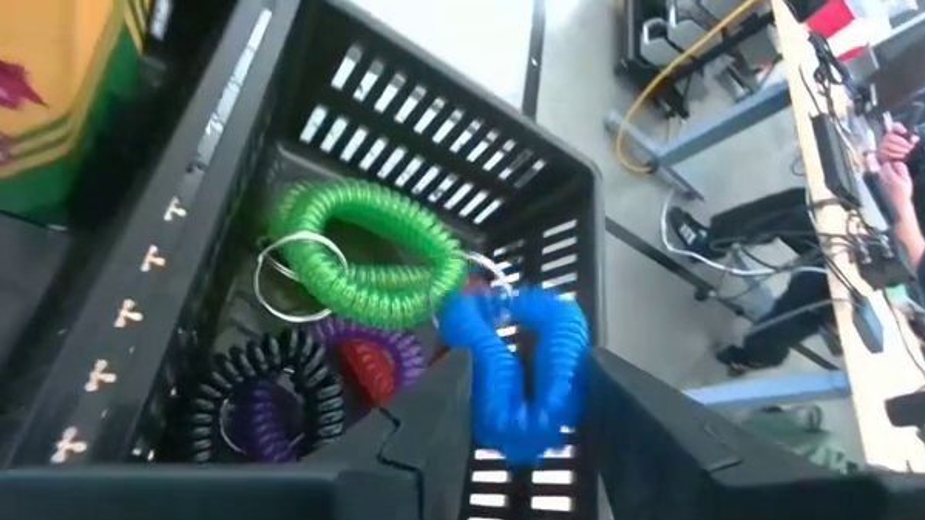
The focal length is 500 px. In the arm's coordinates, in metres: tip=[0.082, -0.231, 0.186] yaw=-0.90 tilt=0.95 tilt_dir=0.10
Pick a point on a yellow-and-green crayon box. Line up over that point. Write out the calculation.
Yellow-and-green crayon box: at (70, 39)
Where the gripper would land: (538, 365)
Offset right in the picture ≈ -0.090 m
Offset up in the picture ≈ 0.036 m
Picture right, in the arm's axes = (cos(yaw), sin(yaw)) = (cos(-0.90), sin(-0.90)) = (0.622, -0.783)
Picture up, in the arm's axes = (-sin(yaw), cos(yaw)) = (0.783, 0.622)
Move = offset right × picture right + offset up × picture up = -0.090 × (0.622, -0.783) + 0.036 × (0.783, 0.622) = (-0.028, 0.093) m
Target = tip + move = (0.082, -0.231) + (-0.028, 0.093) = (0.054, -0.138) m
Length of the move = √((-0.028)² + 0.093²) = 0.097 m
Lined up before moving (within 0.02 m)? 0.097 ≥ 0.02, so no
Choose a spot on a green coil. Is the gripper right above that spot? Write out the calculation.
Green coil: at (389, 295)
Where the gripper would land: (538, 365)
Offset right in the picture ≈ -0.017 m
Offset up in the picture ≈ 0.026 m
Picture right, in the arm's axes = (cos(yaw), sin(yaw)) = (cos(-0.90), sin(-0.90)) = (0.622, -0.783)
Picture up, in the arm's axes = (-sin(yaw), cos(yaw)) = (0.783, 0.622)
Move = offset right × picture right + offset up × picture up = -0.017 × (0.622, -0.783) + 0.026 × (0.783, 0.622) = (0.010, 0.029) m
Target = tip + move = (0.082, -0.231) + (0.010, 0.029) = (0.092, -0.202) m
Length of the move = √(0.010² + 0.029²) = 0.031 m
Lined up (within 0.02 m)? 0.031 ≥ 0.02, so no
